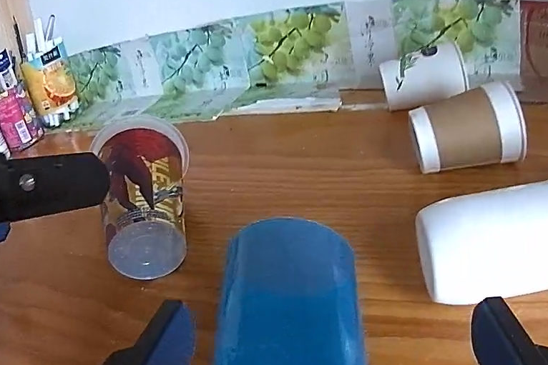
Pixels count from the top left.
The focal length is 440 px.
To put the brown-sleeved paper cup seen at column 468, row 127 at the image centre by turning the camera, should the camera turn left or right? Right.
Should the camera swing left or right to carry the white leaf-print cup seen at column 426, row 76 away from the centre of the view? Left.
